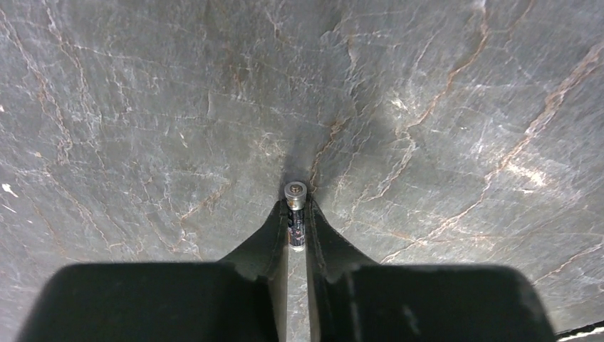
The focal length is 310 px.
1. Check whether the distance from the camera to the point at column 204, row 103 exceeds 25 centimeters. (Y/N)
N.
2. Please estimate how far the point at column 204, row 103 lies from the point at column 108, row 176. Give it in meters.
About 0.076 meters.
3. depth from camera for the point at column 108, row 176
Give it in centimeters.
About 15.6 centimeters.
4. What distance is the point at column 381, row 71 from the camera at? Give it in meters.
About 0.103 meters.
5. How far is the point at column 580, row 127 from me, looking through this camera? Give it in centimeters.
About 10.6 centimeters.
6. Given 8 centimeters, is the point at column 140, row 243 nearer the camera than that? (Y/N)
N.
